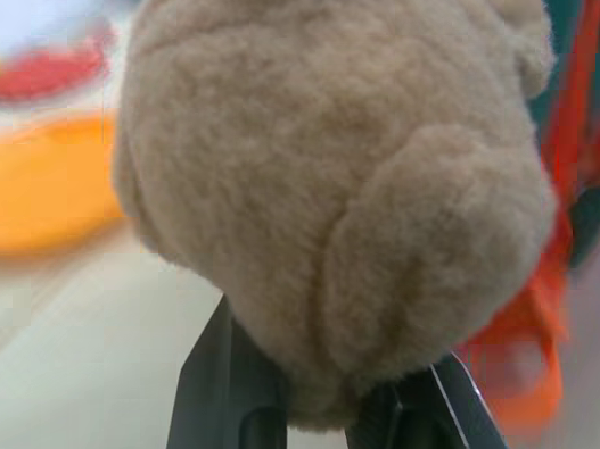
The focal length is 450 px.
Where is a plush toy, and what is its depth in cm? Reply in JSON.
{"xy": [342, 168], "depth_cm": 5.3}
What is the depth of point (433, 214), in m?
0.05
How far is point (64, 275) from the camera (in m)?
0.30
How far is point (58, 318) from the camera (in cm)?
27.3
